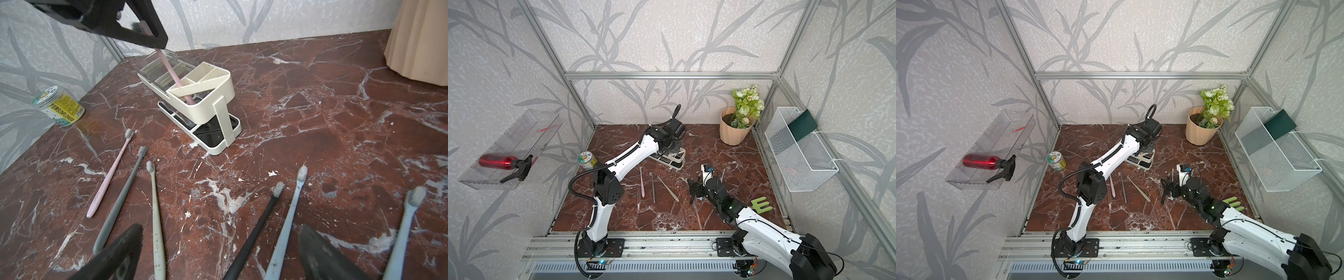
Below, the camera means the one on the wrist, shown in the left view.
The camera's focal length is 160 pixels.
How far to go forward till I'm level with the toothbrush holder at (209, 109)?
The gripper's remaining advance to be level with the toothbrush holder at (209, 109) is 15.4cm.
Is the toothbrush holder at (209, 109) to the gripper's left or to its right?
Compared with the jaws, the toothbrush holder at (209, 109) is off to the left.
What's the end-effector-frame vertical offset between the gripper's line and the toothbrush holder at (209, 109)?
To line the gripper up with the toothbrush holder at (209, 109) in its own frame, it must move 2.6cm up.
